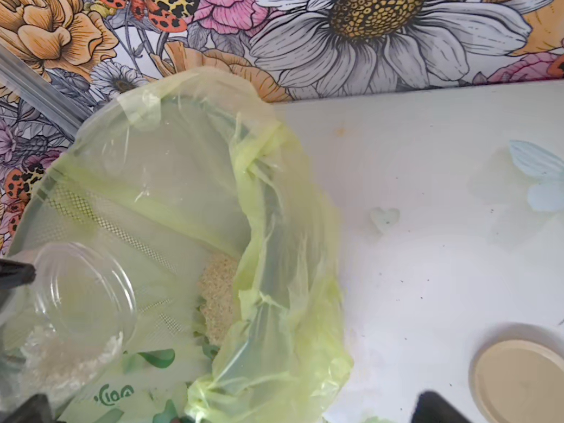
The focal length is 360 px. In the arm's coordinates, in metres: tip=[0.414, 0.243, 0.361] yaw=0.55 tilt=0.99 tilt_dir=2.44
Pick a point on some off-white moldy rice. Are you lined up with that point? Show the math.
Off-white moldy rice: pixel (220, 297)
Where the gripper would land if lowered vertically: (377, 396)
Offset right in the image ≈ -0.155 m
Offset up in the image ≈ 0.097 m
Image right, in the arm's axes = (cos(yaw), sin(yaw)) = (cos(0.55), sin(0.55)) = (0.853, 0.523)
Image up, in the arm's axes = (-sin(yaw), cos(yaw)) = (-0.523, 0.853)
Move = offset right * image right + offset up * image up = -0.155 * (0.853, 0.523) + 0.097 * (-0.523, 0.853) = (-0.183, 0.002) m
Target = tip + move = (0.414, 0.243) + (-0.183, 0.002) = (0.231, 0.245) m
Distance to move = sqrt((-0.183)^2 + 0.002^2) = 0.183 m
Lined up (within 0.02 m)? 0.183 >= 0.02, so no
